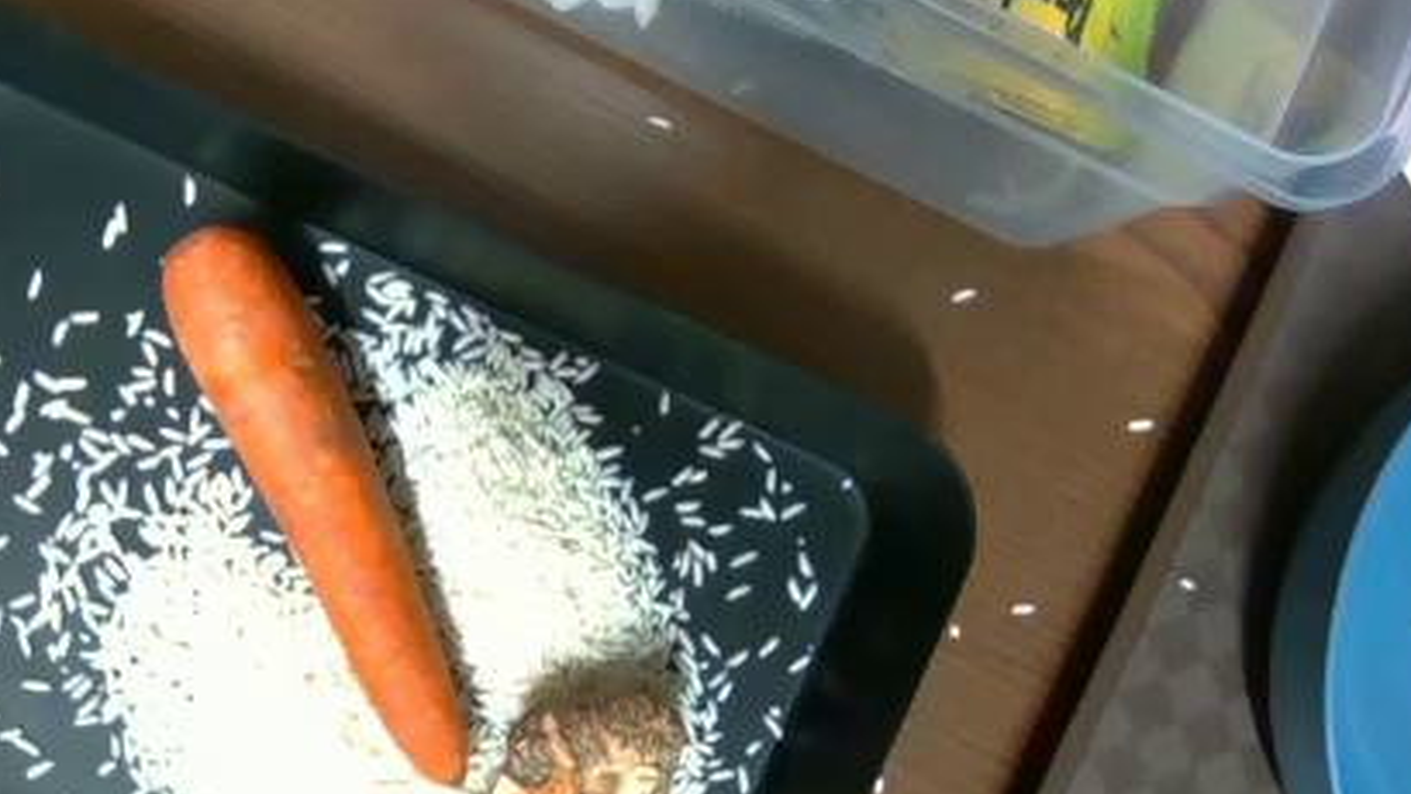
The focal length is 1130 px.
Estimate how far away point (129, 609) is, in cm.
26.4
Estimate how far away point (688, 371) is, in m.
0.27
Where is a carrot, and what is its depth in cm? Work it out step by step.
Location: (246, 333)
Opposite edges: (195, 232), (465, 773)
Apparent size = √((465 − 195)² + (773 − 232)²) = 605 px
Real size ≈ 13.4 cm
Depth = focal length × real size / apparent size = 1130 × 13.4 / 605 = 25.0 cm
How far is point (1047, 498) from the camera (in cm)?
28.8
